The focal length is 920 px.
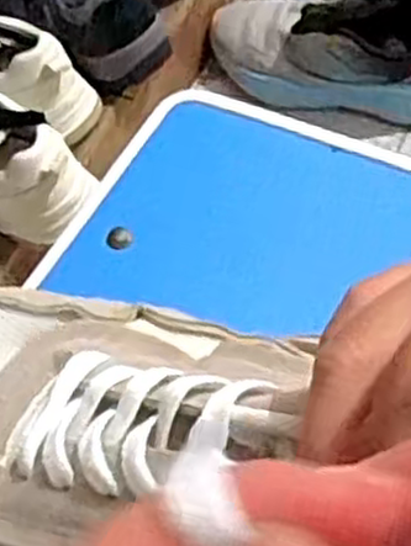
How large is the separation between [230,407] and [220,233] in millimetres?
167

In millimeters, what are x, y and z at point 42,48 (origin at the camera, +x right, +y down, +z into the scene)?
(-141, -194, 800)

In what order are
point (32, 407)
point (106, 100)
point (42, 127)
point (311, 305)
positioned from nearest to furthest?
point (32, 407), point (311, 305), point (42, 127), point (106, 100)

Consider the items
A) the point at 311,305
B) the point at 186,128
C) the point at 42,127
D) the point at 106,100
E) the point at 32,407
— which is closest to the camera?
the point at 32,407

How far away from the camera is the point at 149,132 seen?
40.5cm

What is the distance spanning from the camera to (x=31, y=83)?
0.795 metres

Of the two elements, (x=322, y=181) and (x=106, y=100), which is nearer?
(x=322, y=181)

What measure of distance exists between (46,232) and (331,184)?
43.4 centimetres

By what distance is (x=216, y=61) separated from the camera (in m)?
1.002

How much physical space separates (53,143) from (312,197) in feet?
1.374

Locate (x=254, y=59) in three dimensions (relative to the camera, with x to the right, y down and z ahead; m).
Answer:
(0.052, -0.223, 0.965)

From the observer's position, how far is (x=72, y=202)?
774 mm

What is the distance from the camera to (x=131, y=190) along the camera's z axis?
387 millimetres

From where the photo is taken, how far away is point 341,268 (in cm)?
36.2

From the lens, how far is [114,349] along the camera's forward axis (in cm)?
27.4

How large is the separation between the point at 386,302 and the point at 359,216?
0.189 meters

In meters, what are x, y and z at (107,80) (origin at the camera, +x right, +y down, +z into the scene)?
(-0.092, -0.182, 0.874)

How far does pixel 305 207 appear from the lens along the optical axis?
37.4 centimetres

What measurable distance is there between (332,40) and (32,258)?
363 millimetres

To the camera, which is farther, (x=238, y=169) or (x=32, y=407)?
(x=238, y=169)

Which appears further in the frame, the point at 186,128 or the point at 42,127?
the point at 42,127

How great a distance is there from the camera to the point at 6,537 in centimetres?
24.3
